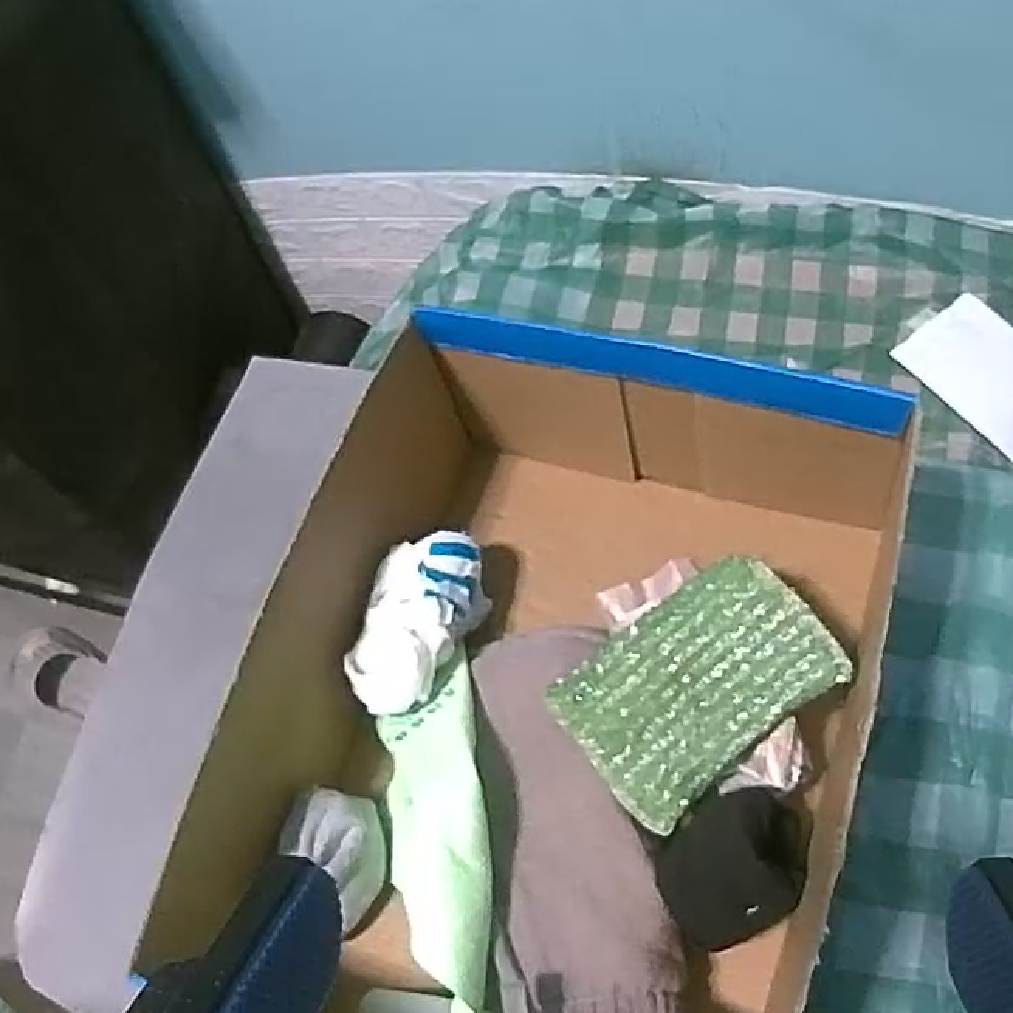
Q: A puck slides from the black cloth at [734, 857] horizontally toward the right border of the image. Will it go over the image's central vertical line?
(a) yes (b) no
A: b
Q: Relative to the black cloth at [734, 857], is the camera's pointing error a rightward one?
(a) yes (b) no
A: b
